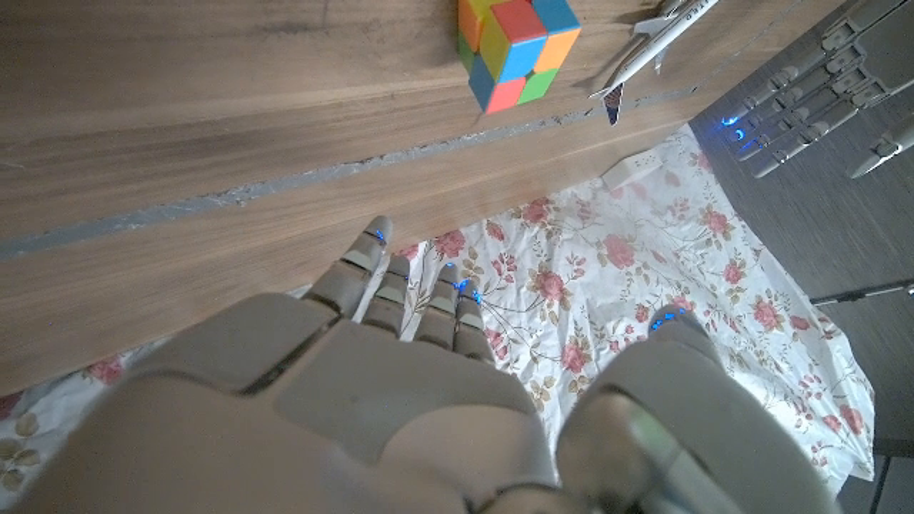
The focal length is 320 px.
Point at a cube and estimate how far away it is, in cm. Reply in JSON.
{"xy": [496, 94], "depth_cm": 19.5}
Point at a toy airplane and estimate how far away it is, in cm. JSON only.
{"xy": [659, 29], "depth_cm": 29.3}
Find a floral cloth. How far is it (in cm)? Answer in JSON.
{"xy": [597, 254], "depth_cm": 66.5}
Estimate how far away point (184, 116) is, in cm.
16.8
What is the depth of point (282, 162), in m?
0.23
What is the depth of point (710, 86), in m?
0.58
